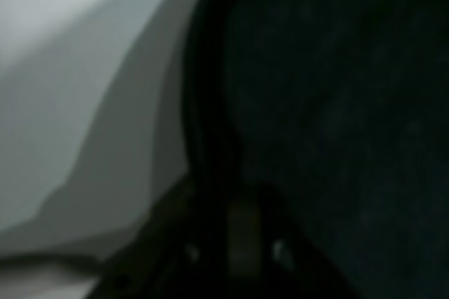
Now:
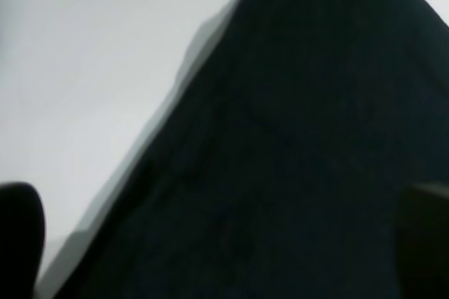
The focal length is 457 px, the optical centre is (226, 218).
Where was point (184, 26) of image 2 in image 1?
out of view
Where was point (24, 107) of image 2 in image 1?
out of view
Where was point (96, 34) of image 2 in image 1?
out of view
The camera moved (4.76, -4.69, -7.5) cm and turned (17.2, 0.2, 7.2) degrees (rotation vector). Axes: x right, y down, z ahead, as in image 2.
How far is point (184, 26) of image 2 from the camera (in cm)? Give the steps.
Same point in image 1: out of view, so can't triangulate
Depth ≈ 21.7 cm
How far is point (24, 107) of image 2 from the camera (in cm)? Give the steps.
Same point in image 1: out of view, so can't triangulate
Depth ≈ 18.2 cm
